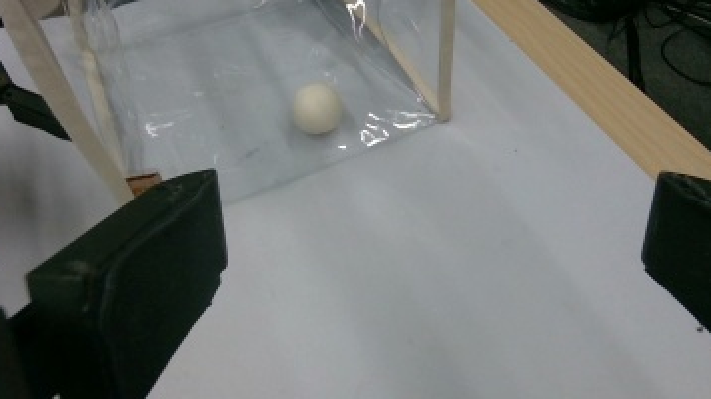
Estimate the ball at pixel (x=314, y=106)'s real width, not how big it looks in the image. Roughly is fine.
approx. 0.04 metres
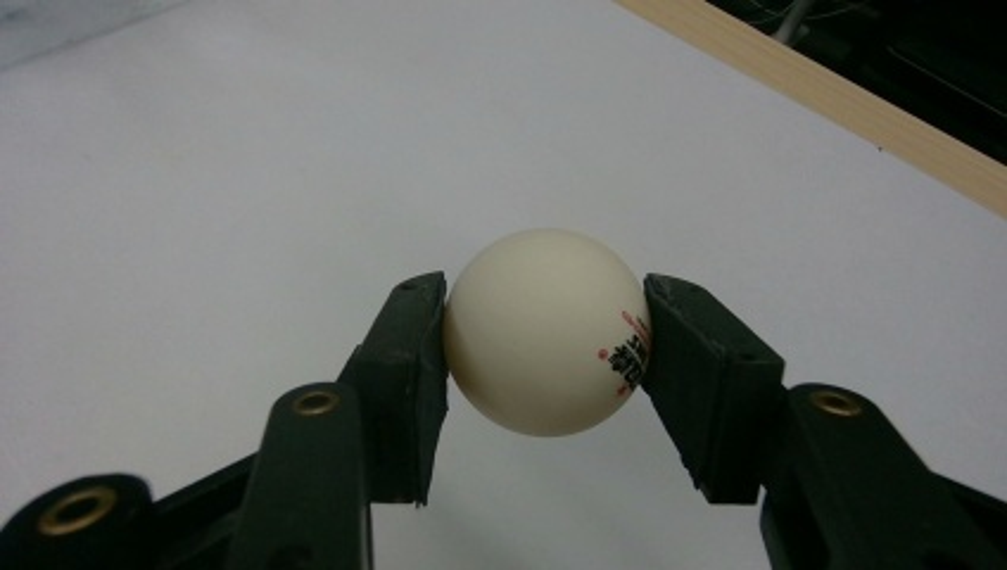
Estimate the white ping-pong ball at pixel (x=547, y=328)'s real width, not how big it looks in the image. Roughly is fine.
approx. 0.04 metres
